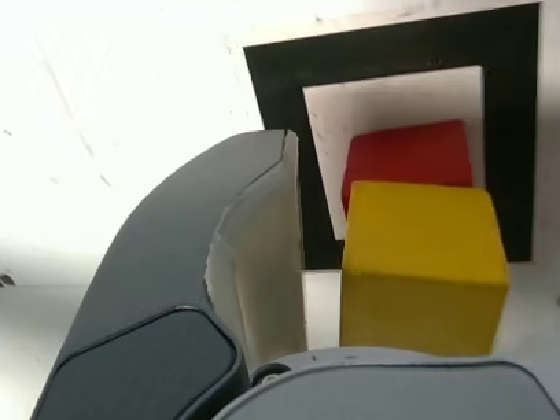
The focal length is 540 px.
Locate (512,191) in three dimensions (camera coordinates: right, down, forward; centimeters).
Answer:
(8.8, -0.7, 20.0)

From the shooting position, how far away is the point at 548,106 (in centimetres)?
17.7

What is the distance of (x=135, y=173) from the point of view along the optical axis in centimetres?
23.0

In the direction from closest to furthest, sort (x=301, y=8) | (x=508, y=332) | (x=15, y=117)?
(x=301, y=8) < (x=15, y=117) < (x=508, y=332)

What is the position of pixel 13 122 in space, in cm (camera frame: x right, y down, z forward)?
(-11.3, -3.7, 22.6)

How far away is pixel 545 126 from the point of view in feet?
0.597

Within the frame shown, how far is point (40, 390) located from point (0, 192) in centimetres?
16.2

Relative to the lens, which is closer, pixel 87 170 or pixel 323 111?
pixel 323 111

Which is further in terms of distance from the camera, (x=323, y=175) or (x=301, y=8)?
(x=323, y=175)

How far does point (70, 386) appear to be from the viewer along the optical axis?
0.068 m

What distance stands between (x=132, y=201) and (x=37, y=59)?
0.229 ft

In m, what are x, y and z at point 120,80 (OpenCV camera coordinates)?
(-0.061, -0.050, 0.204)

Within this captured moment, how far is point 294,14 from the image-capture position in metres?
0.176

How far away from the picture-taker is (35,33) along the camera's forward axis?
0.199 m

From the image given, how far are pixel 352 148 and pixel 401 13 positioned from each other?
49mm

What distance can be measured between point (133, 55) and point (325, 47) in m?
0.072

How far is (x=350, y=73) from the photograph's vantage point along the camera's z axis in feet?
0.604

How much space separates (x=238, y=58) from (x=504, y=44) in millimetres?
90

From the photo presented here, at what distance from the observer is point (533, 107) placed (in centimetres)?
17.9

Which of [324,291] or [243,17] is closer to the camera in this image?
[243,17]

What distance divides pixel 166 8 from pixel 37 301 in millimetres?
190

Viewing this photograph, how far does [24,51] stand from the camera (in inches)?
8.05

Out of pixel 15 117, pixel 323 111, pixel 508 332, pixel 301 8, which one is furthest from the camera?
pixel 508 332
